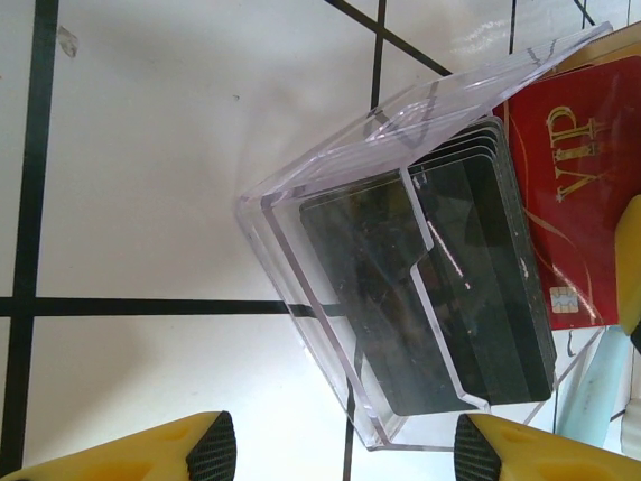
Prompt: Let me know the depth of the red card. (Unit: centimeters) Tell me briefly.
Response: About 12.8cm.

Prompt: Gripper needs to face the red card. What's the shift across and up/down? (Unit: centimeters) Tell me briefly.
Response: Shift it 6.7cm right and 5.3cm up.

